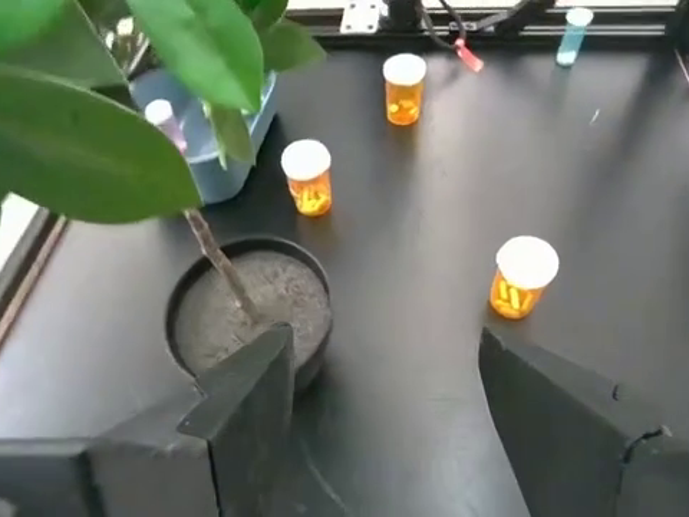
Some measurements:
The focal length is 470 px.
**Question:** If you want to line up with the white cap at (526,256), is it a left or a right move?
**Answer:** Right

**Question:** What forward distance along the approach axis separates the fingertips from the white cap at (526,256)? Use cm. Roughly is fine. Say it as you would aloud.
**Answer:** Twenty-six centimetres

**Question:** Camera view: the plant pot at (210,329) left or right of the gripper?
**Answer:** Left

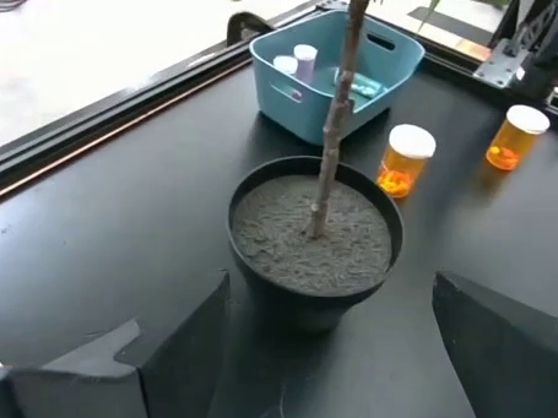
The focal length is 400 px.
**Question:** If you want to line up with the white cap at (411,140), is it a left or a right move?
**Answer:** Right

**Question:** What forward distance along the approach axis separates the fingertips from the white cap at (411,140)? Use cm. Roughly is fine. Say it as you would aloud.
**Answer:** Thirty centimetres

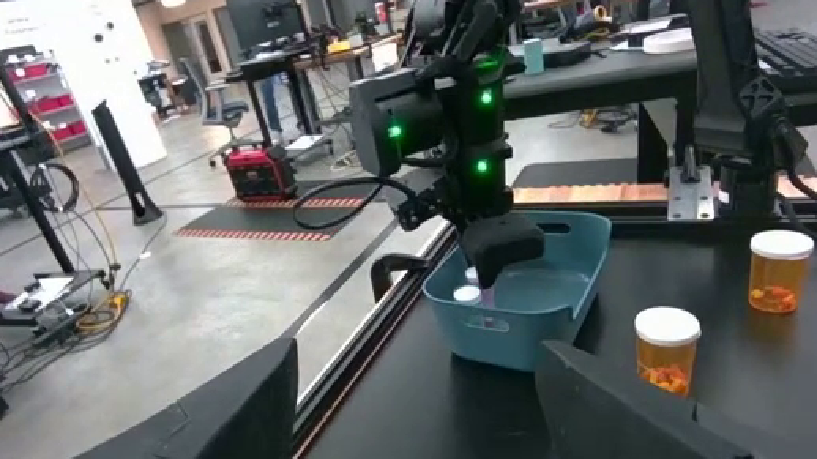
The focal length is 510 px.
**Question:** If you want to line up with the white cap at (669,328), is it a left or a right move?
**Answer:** Right

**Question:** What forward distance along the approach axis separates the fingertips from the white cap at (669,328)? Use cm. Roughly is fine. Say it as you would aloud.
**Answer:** Twenty-six centimetres

